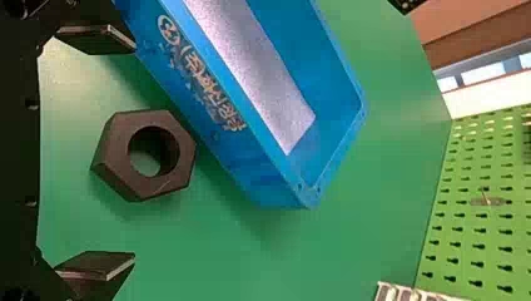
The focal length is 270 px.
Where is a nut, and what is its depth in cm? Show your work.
Location: (113, 151)
Edges: (142, 110), (142, 200)
Span in the image = 200 - 110 = 90 px
Physical span ~ 8.5 cm
Depth = focal length * physical span / span in the image = 270 * 8.5 / 90 = 25.5 cm
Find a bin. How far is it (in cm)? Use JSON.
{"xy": [249, 166], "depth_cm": 33.6}
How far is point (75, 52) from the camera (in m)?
0.28
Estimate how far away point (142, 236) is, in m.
0.29
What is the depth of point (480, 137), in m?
0.95
